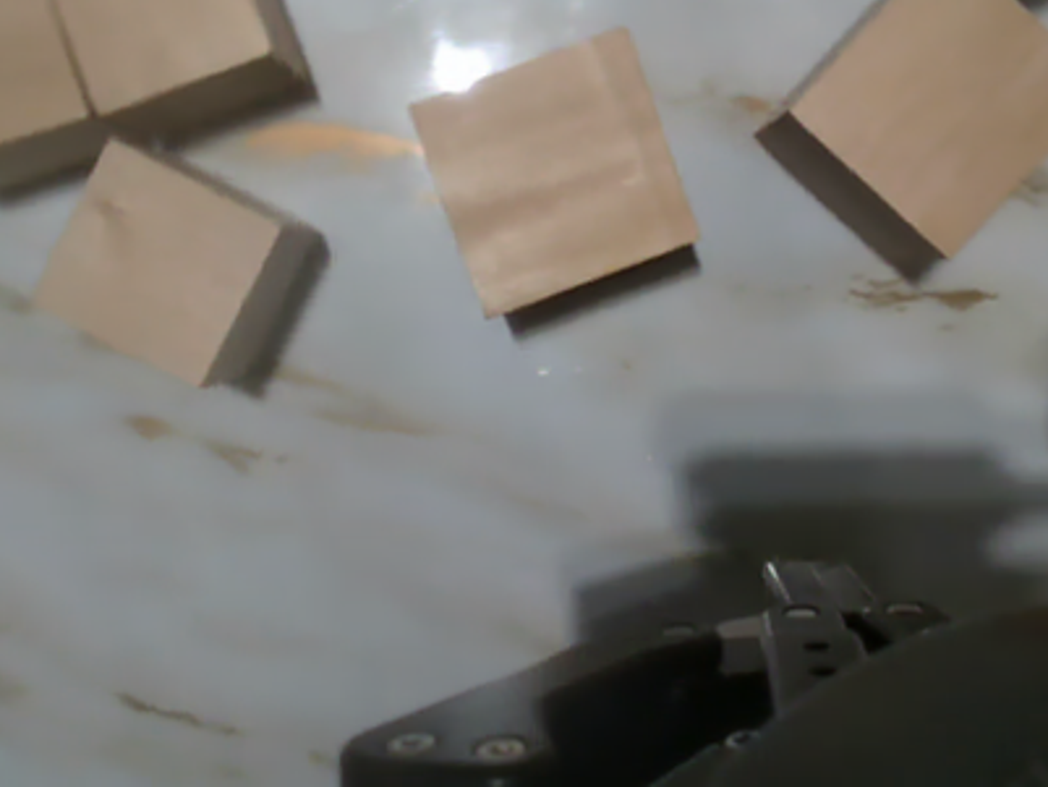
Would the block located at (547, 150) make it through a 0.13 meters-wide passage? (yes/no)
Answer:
yes
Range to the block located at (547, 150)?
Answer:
Roughly 0.305 meters from the viewpoint.
